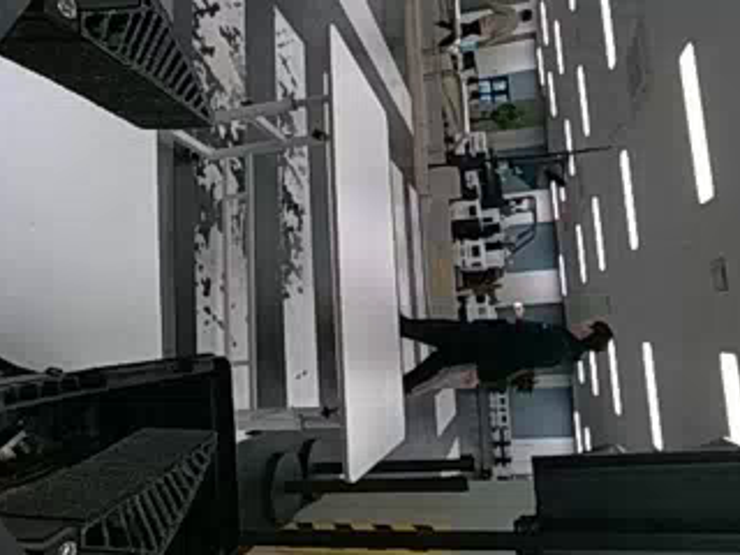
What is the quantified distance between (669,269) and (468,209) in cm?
437.1

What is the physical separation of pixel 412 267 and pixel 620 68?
349.4 cm

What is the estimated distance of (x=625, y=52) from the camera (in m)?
5.546

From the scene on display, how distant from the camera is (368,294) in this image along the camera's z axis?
1453 mm

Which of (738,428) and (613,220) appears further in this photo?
(613,220)

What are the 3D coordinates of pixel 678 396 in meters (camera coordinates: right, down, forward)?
(3.051, 1.179, 4.743)

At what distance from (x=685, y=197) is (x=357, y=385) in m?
4.185

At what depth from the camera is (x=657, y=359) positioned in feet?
17.660

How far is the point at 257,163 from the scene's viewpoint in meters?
2.446

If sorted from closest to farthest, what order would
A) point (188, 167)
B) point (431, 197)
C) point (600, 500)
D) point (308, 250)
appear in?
point (600, 500), point (188, 167), point (308, 250), point (431, 197)

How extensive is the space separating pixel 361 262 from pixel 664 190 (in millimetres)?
4492

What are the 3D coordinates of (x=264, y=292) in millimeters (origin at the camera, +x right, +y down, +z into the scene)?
(-489, 71, 2404)

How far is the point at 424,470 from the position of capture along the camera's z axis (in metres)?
2.504

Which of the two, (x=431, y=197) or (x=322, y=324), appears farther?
(x=431, y=197)

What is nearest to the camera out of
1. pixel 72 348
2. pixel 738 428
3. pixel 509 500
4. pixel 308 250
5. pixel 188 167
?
pixel 72 348

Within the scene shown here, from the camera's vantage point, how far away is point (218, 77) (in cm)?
216.9

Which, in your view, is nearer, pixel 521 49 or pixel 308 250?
pixel 308 250

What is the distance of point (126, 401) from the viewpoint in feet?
1.562

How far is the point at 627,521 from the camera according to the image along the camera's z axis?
1332 millimetres

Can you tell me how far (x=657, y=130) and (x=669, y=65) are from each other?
0.684 meters

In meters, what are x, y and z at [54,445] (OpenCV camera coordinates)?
(-0.269, 0.144, 0.447)

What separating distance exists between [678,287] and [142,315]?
512.1cm

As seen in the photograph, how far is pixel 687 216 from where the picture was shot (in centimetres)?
417.4
